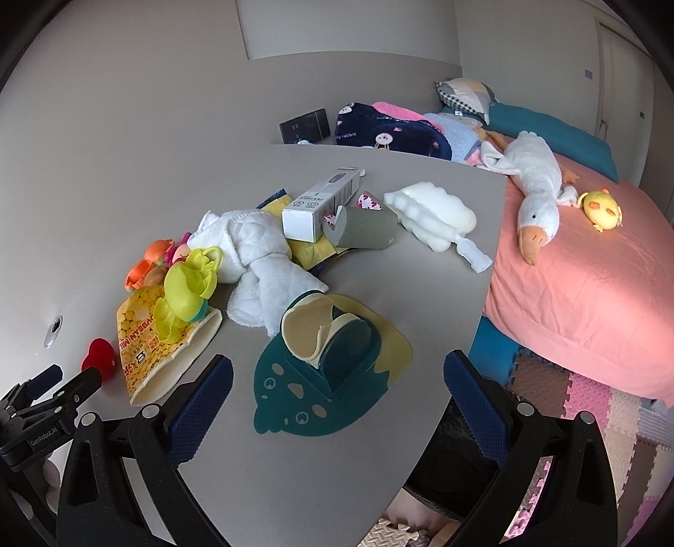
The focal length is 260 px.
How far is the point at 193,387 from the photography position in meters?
0.078

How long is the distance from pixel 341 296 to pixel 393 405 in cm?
8.8

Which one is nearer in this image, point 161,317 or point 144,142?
point 161,317

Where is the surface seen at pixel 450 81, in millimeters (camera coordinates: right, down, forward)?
(787, -1396, 1255)

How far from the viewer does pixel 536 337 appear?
2.347 ft

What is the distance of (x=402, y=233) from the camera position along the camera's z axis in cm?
23.1

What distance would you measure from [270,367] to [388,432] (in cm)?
8.4

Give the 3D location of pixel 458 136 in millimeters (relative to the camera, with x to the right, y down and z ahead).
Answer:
(456, -552, 779)

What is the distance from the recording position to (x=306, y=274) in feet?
0.583

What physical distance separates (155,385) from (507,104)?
10.123ft

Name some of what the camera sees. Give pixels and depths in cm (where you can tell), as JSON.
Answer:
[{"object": "pink bed", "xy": [590, 274]}, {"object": "white towel", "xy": [253, 257], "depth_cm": 17.9}, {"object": "lime green toy", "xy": [190, 282], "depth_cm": 15.5}, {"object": "yellow wrapper", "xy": [312, 250], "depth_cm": 20.5}, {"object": "grey paper cup", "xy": [367, 229], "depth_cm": 19.1}, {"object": "white carton box", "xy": [320, 206], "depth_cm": 19.4}]

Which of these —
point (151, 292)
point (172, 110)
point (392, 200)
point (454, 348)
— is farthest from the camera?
point (172, 110)

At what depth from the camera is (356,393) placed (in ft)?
0.463

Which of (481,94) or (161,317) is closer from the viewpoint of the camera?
(161,317)

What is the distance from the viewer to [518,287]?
658 millimetres

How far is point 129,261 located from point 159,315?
7.78 inches

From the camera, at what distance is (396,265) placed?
0.674 feet

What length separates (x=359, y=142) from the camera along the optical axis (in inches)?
22.52
